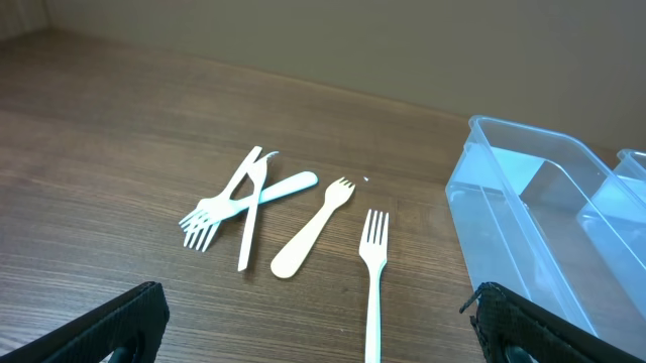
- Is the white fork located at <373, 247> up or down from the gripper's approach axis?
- Down
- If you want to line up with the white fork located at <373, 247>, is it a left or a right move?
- Right
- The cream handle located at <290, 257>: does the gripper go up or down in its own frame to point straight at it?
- Down
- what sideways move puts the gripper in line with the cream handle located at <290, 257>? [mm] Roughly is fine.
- Left: 29 millimeters
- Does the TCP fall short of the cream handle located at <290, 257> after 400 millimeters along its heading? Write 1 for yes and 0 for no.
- 0
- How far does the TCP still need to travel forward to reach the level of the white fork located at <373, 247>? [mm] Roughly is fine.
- 186 millimeters
